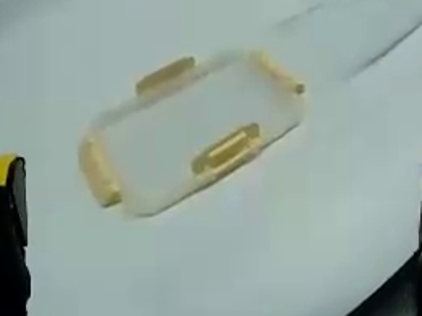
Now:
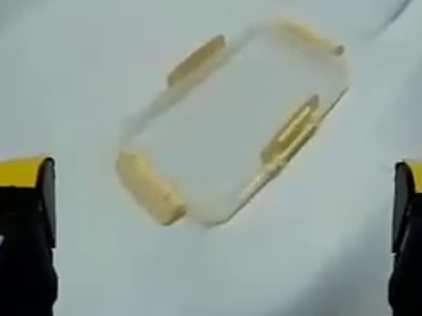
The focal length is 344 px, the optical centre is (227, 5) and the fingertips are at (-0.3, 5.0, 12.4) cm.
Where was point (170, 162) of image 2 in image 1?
[122, 157]
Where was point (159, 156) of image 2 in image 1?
[113, 149]
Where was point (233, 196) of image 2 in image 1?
[165, 196]
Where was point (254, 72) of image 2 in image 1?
[221, 94]
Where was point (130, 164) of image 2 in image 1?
[87, 150]
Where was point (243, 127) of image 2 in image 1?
[191, 139]
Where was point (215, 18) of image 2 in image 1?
[198, 41]
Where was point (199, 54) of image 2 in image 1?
[168, 70]
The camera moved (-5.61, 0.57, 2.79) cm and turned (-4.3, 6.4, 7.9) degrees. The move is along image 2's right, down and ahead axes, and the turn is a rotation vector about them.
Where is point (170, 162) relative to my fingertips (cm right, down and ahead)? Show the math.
Match in image 1: (122, 157)
Lens distortion: significant, but it mostly cancels in the depth
Without the rotation = (122, 157) rotated by (4.3, -6.4, -7.9) degrees = (103, 148)
Disparity in x = 103 - 170 = -67 px
Pixels from centre = 103 - 227 = -124 px
Depth = (focal length * move right - pixels from centre * move ahead) / disparity = (344 * (-5.61) - (-124) * 2.79) / (-67) = (-1929.84 - (-345.96)) / (-67) = -1583.88 / (-67) = 23.6 cm
Right of the camera: about -4.3 cm
Down from the camera: about 11.8 cm
Offset = (right, down, depth) - fingertips = (-4.3, 11.8, 23.6) - (-0.3, 5.0, 12.4) = (-4.0, 6.8, 11.2) cm
Between the fingers? no
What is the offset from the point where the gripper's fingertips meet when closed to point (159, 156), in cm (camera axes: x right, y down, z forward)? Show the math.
Match in image 1: (113, 149)
Lens distortion: too large to triangulate
Depth by eye: about 23.3 cm
Right of the camera: about -5.0 cm
Down from the camera: about 11.1 cm
Offset = (right, down, depth) - fingertips = (-5.0, 11.1, 23.3) - (-0.3, 5.0, 12.4) = (-4.7, 6.1, 10.9) cm
Between the fingers? no
